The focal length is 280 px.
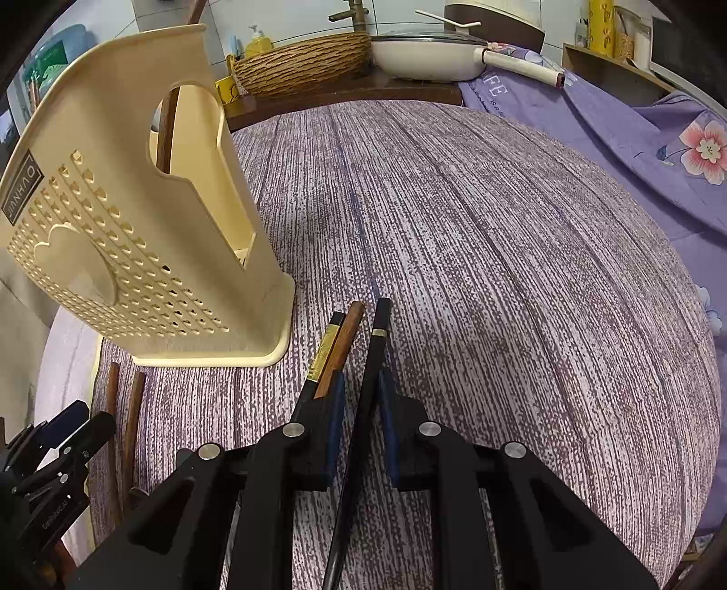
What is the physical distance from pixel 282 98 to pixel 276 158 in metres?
0.418

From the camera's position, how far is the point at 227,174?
0.097 metres

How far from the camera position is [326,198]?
221mm

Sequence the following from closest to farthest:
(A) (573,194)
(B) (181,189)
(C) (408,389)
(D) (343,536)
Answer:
(B) (181,189), (D) (343,536), (C) (408,389), (A) (573,194)

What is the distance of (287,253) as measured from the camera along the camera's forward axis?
0.621 ft

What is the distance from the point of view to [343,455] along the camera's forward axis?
113 mm

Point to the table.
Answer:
(500, 250)

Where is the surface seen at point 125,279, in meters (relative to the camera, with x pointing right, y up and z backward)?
(-0.092, 0.010, -0.079)

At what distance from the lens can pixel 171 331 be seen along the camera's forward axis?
114 mm

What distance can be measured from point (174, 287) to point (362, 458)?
0.103m

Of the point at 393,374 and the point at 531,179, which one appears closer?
the point at 393,374

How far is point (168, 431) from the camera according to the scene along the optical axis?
0.124 meters

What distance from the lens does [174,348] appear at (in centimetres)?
13.2

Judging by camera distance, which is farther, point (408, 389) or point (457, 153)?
point (457, 153)

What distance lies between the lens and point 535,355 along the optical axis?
12.4 cm

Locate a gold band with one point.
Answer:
[379, 333]

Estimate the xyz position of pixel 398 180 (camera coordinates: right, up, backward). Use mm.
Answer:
(31, 108, -223)

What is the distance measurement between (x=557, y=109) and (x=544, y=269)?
500 mm

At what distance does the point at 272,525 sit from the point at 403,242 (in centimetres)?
17.0
